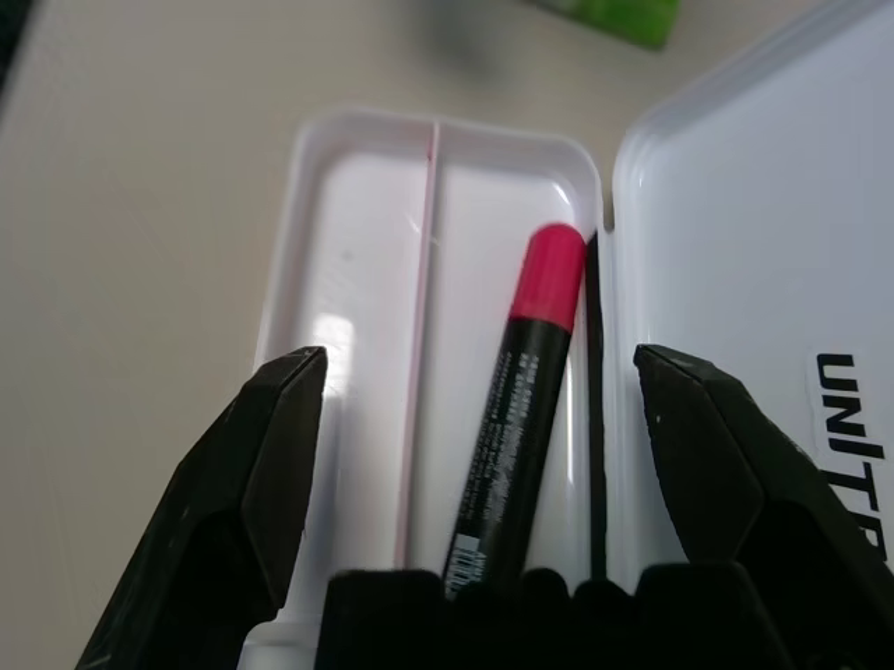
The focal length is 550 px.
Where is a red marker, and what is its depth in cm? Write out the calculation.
Location: (525, 405)
Opposite edges: (486, 405), (552, 422)
Size in pixels = sqrt((552 - 486)^2 + (422 - 405)^2) = 68 px
Physical size: about 1.7 cm
Depth = focal length * physical size / size in pixels = 550 * 1.7 / 68 = 13.8 cm
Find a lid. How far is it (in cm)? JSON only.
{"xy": [755, 278], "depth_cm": 12.7}
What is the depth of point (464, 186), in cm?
16.9
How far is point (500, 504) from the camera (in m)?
0.13
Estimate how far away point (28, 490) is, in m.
0.13
